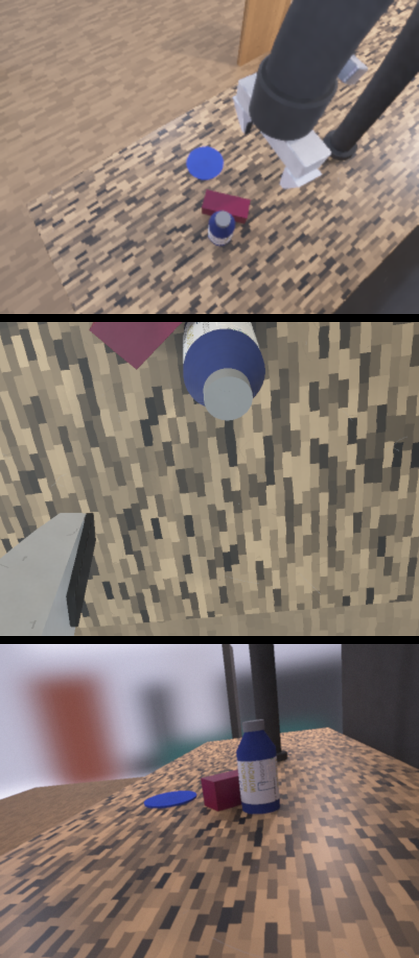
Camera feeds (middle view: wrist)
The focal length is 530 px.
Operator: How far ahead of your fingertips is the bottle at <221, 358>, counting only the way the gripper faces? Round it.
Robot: 21 centimeters
